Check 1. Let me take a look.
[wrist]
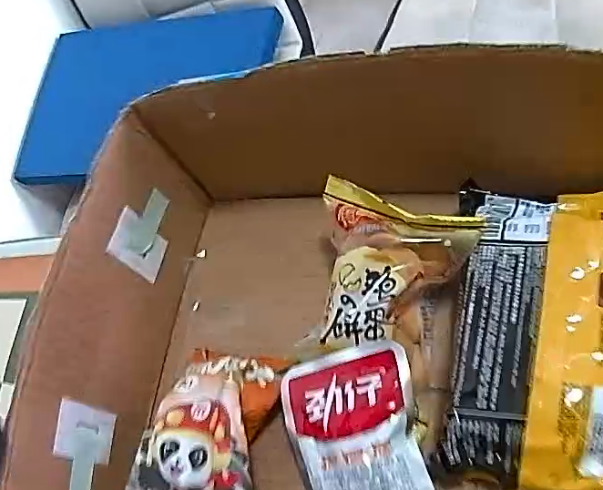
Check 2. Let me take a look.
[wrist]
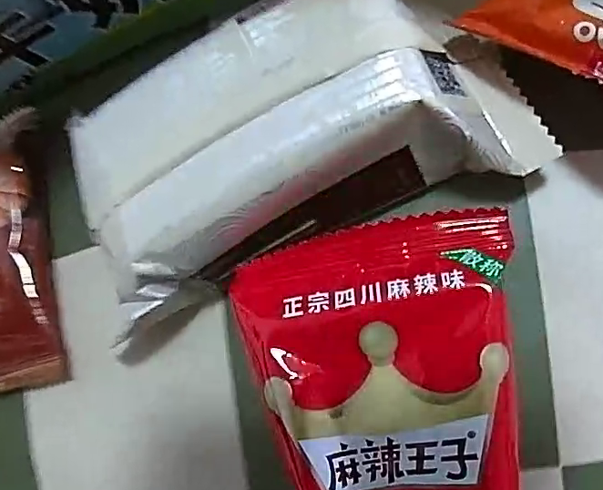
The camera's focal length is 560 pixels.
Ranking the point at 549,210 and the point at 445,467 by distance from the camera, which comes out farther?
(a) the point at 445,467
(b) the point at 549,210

(b) the point at 549,210

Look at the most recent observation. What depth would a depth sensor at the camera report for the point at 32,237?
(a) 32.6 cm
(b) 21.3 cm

(b) 21.3 cm

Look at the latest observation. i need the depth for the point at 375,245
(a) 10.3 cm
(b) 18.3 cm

(a) 10.3 cm

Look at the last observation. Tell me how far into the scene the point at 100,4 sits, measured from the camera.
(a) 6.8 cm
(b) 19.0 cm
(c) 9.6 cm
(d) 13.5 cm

(b) 19.0 cm

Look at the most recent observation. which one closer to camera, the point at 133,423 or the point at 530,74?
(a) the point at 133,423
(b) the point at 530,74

(b) the point at 530,74

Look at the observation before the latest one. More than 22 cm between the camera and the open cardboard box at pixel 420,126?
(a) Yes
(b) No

(a) Yes

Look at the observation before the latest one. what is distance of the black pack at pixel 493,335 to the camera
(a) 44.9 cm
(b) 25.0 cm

(b) 25.0 cm

